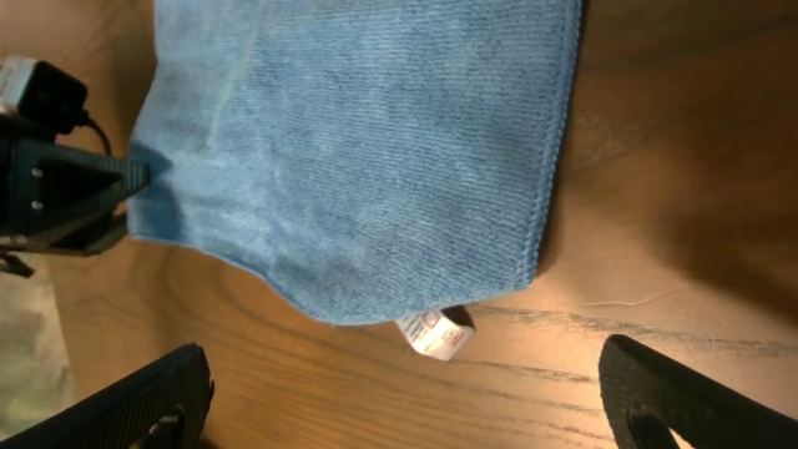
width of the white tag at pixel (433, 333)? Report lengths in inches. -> 1.1 in
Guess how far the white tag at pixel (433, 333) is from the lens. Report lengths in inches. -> 6.3 in
